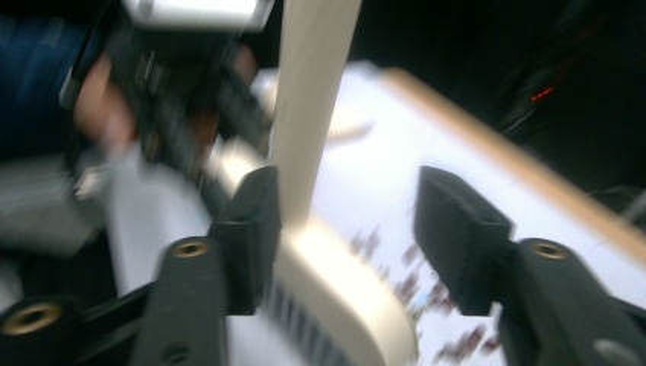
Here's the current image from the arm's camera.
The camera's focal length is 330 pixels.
How far away does point x=427, y=311 sit from the point where this was shot (cm)? Answer in JSON.
=> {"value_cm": 29.2}
What's the distance from my viewpoint to point x=424, y=197 (cm)? Answer in JSON.
=> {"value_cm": 9.4}
Is it more than 80cm from the camera to point x=200, y=232? Answer in JSON.
=> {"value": false}
What is the depth value of point x=227, y=173 (cm)? Answer in JSON.
=> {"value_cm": 16.9}
Estimate how far from the lens point x=55, y=264 is. (Unit: cm) Answer in JSON.
=> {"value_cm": 33.4}
